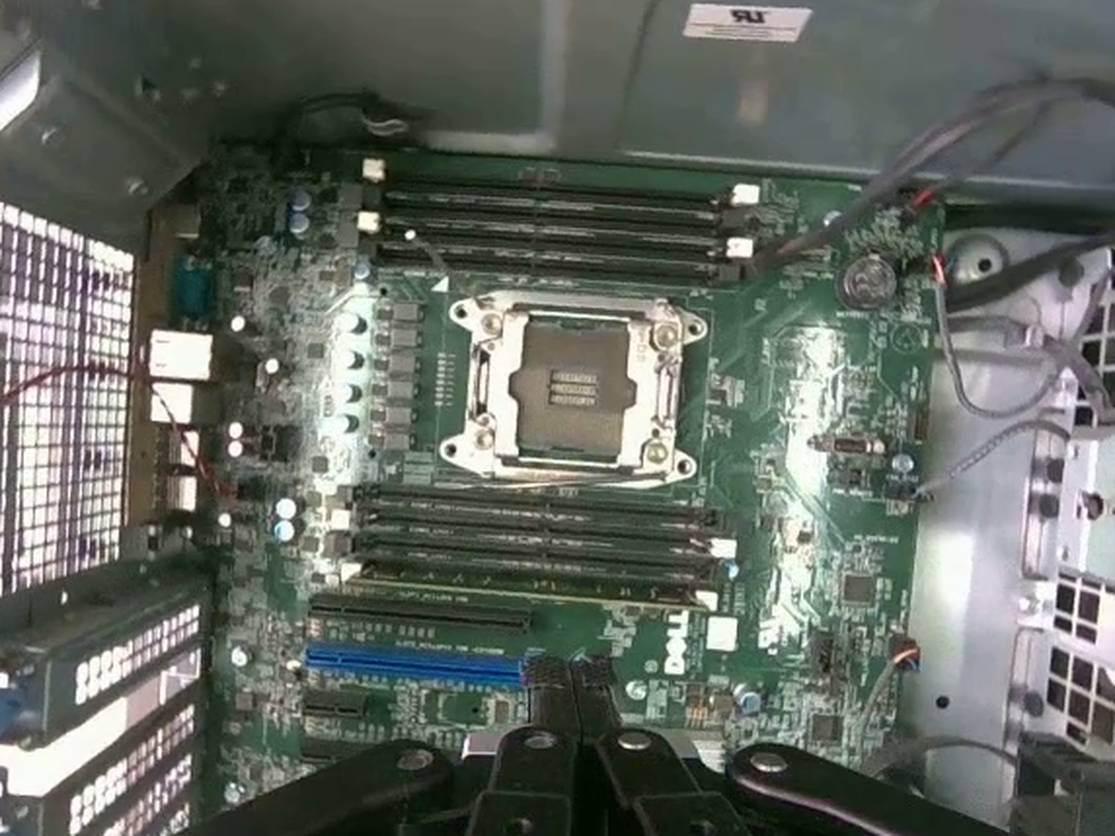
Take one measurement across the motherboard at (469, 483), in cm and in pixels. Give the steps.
True size ≈ 28.2 cm
Opposite edges: (220, 474), (911, 499)
Apparent size = √((911 − 220)² + (499 − 474)²) = 691 px
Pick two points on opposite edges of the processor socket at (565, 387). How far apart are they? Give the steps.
True size ≈ 8.4 cm
Opposite edges: (469, 381), (679, 396)
Apparent size = √((679 − 469)² + (396 − 381)²) = 211 px
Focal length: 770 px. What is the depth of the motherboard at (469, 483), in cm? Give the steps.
Distance = focal length × true size ÷ apparent size = 770 × 28.2 ÷ 691 = 31.4 cm
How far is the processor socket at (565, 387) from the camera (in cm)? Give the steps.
Distance = focal length × true size ÷ apparent size = 770 × 8.4 ÷ 211 = 30.7 cm
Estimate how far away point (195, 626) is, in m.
0.307
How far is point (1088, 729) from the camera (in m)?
0.295
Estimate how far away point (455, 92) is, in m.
0.266
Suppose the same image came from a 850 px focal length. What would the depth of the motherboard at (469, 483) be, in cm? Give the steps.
Distance = focal length × true size ÷ apparent size = 850 × 28.2 ÷ 691 = 34.7 cm
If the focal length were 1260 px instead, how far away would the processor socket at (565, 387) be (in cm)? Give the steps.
Distance = focal length × true size ÷ apparent size = 1260 × 8.4 ÷ 211 = 50.2 cm
